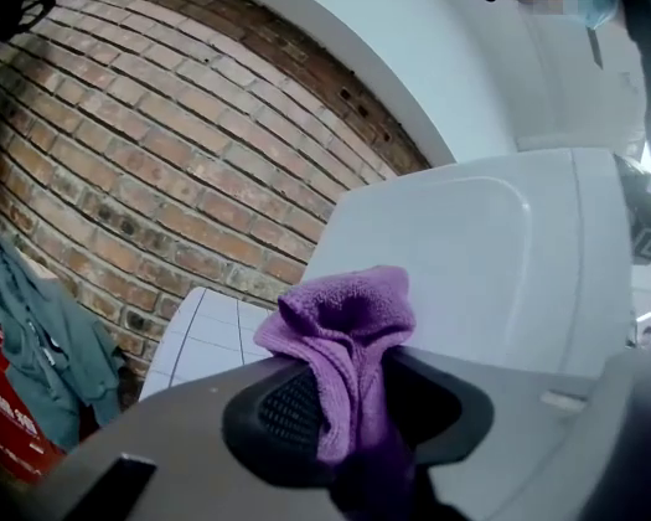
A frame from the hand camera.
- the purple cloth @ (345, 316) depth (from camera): 3 inches
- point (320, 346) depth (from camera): 3 inches
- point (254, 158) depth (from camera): 15 inches
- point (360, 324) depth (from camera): 3 inches
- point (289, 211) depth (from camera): 17 inches
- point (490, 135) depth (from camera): 28 inches
